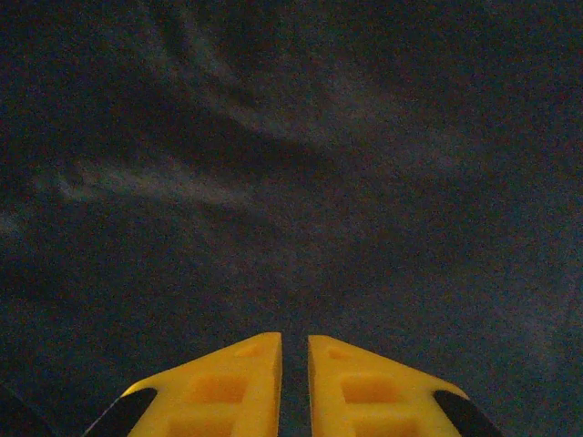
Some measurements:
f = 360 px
<question>Checking: how far is the black cloth at (291, 164) from my camera right now? Report lengths in millimeters. No need to be exact. Digits only.</question>
<answer>157</answer>
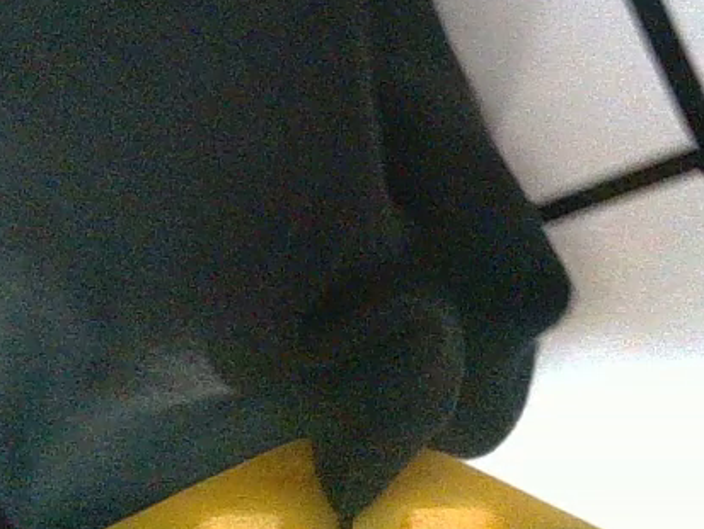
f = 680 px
<question>Checking: how far is the black cloth at (128, 115) from my camera right now? Report lengths in millimeters. No need to be exact. Digits only.</question>
<answer>114</answer>
